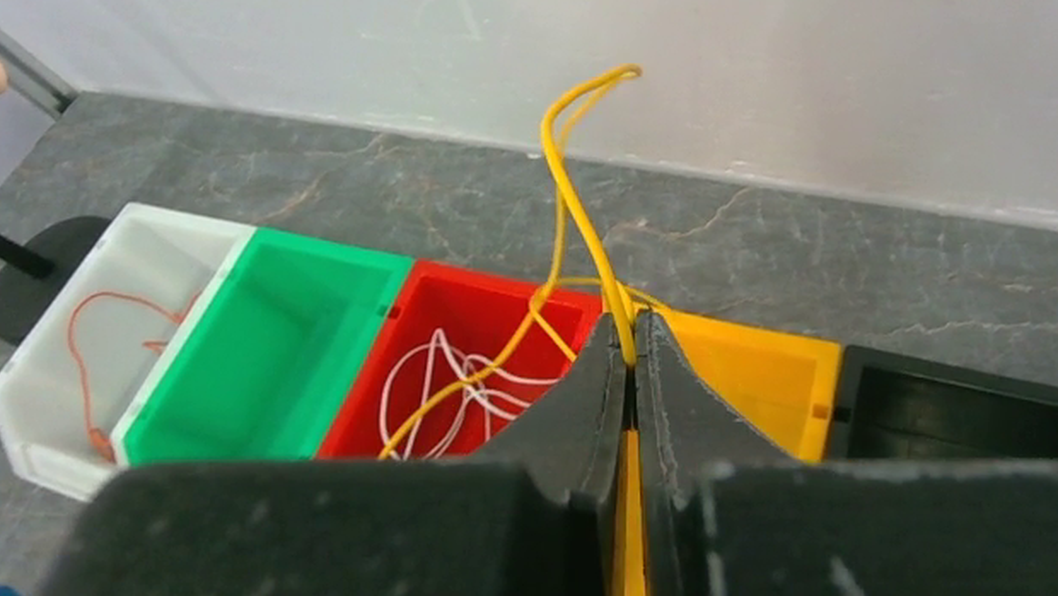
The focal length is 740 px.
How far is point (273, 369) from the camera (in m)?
0.48
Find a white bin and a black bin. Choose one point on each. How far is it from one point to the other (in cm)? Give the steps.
White bin: pixel (162, 253), depth ≈ 52.1 cm
Black bin: pixel (922, 410), depth ≈ 35.9 cm
Gap in the image plane ≈ 48.4 cm
Depth gap = 52.1 - 35.9 = 16.2 cm
Distance = √(gap in the image plane² + depth gap²) = √(48.4² + 16.2²) = 51.0 cm
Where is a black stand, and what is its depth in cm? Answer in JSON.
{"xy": [43, 262], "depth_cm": 56.7}
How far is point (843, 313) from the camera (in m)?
0.44
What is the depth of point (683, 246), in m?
0.49
